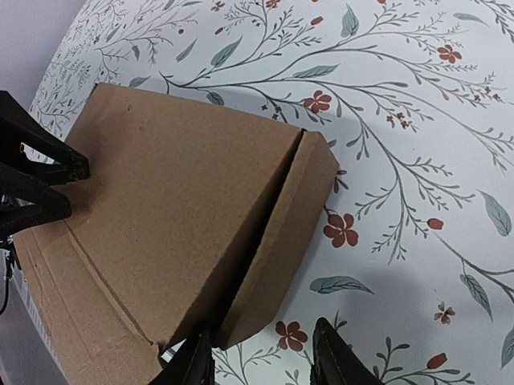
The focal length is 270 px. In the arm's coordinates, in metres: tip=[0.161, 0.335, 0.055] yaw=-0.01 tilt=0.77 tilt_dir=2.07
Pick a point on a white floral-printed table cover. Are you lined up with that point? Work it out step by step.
White floral-printed table cover: pixel (404, 82)
Going straight down, the gripper lands at: (299, 307)
Error right in the image ~ 0.070 m
Error up in the image ~ 0.118 m
Image right, in the arm's axes = (cos(yaw), sin(yaw)) = (cos(-0.01), sin(-0.01)) = (1.000, -0.010)
Image up, in the arm's axes = (-sin(yaw), cos(yaw)) = (0.010, 1.000)
Move = error right * image right + error up * image up = 0.070 * (1.000, -0.010) + 0.118 * (0.010, 1.000) = (0.071, 0.117) m
New position = tip + move = (0.161, 0.335) + (0.071, 0.117) = (0.232, 0.452) m
Distance to move = sqrt(0.071**2 + 0.117**2) = 0.137 m
Lined up (within 0.02 m)? 0.137 >= 0.02, so no
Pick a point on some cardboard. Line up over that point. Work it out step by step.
Cardboard: pixel (197, 208)
Going straight down, the gripper lands at: (299, 307)
Error right in the image ~ -0.015 m
Error up in the image ~ 0.046 m
Image right, in the arm's axes = (cos(yaw), sin(yaw)) = (cos(-0.01), sin(-0.01)) = (1.000, -0.010)
Image up, in the arm's axes = (-sin(yaw), cos(yaw)) = (0.010, 1.000)
Move = error right * image right + error up * image up = -0.015 * (1.000, -0.010) + 0.046 * (0.010, 1.000) = (-0.015, 0.046) m
New position = tip + move = (0.161, 0.335) + (-0.015, 0.046) = (0.146, 0.381) m
Distance to move = sqrt((-0.015)**2 + 0.046**2) = 0.048 m
Already lined up (within 0.02 m)? 0.048 >= 0.02, so no
